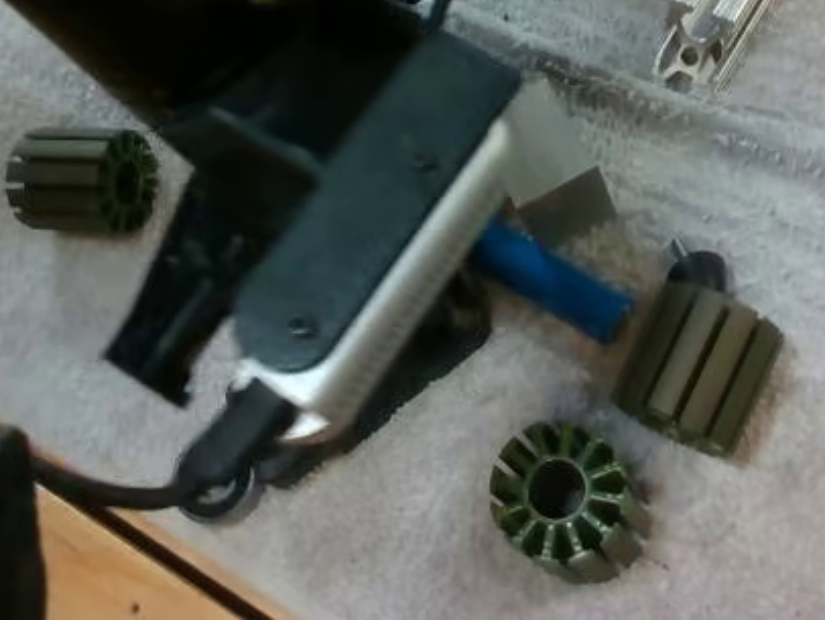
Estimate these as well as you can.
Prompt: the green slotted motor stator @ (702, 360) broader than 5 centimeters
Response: no

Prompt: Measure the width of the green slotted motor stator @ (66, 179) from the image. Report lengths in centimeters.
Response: 3.8 centimeters

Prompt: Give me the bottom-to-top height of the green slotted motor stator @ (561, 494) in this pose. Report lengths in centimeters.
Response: 4.1 centimeters

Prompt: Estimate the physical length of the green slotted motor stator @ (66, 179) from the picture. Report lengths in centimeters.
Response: 5.6 centimeters

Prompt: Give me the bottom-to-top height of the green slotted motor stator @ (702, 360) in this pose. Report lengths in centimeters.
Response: 3.5 centimeters

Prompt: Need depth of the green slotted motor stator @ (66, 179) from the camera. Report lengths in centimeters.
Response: 46.2 centimeters

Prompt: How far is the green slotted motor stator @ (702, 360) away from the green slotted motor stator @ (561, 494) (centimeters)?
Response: 5.7 centimeters

